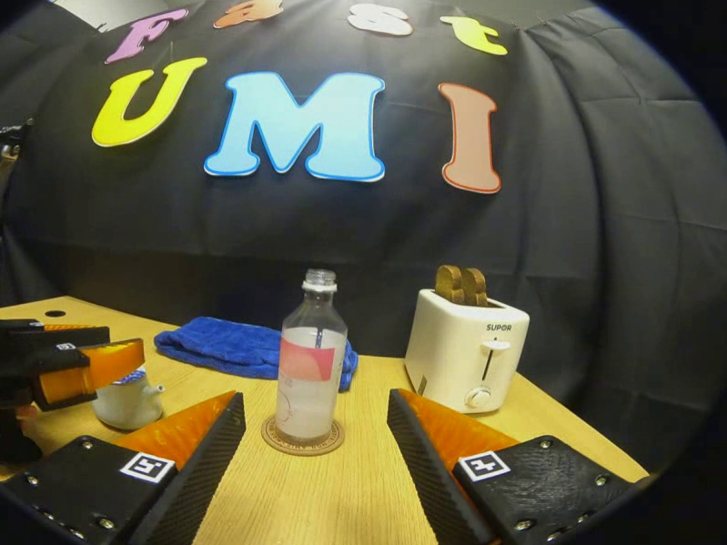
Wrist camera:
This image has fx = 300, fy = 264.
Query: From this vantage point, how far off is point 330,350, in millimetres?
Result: 226
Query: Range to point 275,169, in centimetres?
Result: 49.6
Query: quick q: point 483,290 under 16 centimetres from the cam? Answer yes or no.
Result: no
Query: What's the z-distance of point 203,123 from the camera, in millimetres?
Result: 466
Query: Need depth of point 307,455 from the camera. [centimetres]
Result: 22.8
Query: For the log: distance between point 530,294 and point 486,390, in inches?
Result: 14.3
